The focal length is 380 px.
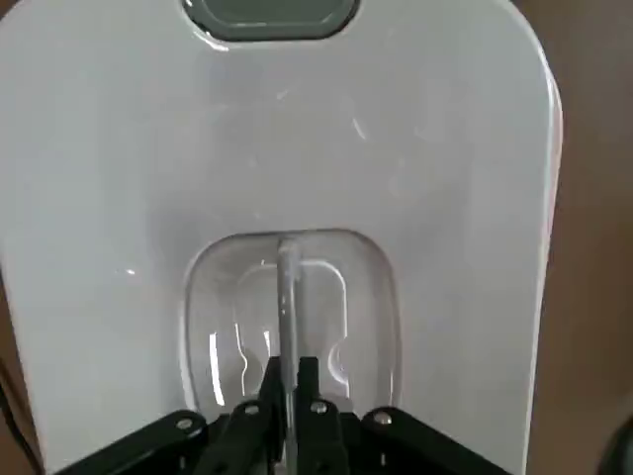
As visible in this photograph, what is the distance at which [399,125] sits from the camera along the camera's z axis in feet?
0.502

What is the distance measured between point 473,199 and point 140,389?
0.166 metres

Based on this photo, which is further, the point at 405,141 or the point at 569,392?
the point at 569,392

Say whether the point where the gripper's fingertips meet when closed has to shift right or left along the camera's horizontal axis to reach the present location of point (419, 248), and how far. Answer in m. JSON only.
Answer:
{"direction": "right", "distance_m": 0.052}

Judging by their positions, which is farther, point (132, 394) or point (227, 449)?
point (132, 394)

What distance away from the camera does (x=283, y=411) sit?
0.418ft

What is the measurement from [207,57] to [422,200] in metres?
0.102

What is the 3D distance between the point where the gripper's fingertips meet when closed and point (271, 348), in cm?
2.3

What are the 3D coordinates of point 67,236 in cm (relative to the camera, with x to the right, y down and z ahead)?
(-10.1, -0.1, 15.3)

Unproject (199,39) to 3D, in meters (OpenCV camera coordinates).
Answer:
(-0.044, -0.075, 0.143)

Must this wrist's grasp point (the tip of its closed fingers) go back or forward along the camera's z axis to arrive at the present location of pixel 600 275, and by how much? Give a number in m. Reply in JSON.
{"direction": "forward", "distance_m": 0.211}

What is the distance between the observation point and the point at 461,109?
0.153 m

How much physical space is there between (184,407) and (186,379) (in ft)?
0.041

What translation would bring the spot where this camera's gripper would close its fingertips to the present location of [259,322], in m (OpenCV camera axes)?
(-0.018, -0.017, 0.017)

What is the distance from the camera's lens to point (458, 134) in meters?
0.155

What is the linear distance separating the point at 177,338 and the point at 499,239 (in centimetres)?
14.7

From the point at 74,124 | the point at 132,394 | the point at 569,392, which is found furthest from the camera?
the point at 569,392

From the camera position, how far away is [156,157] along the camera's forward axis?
5.97 inches

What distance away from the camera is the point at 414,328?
170 mm

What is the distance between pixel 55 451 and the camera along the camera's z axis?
171mm

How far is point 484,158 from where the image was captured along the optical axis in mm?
158

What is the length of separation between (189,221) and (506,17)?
0.491ft

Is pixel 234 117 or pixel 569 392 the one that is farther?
pixel 569 392

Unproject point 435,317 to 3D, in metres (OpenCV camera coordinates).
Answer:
(0.052, 0.035, 0.169)

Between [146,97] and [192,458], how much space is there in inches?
5.00

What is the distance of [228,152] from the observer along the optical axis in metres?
0.153

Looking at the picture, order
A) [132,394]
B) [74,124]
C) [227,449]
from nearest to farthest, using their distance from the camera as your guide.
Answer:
1. [227,449]
2. [74,124]
3. [132,394]
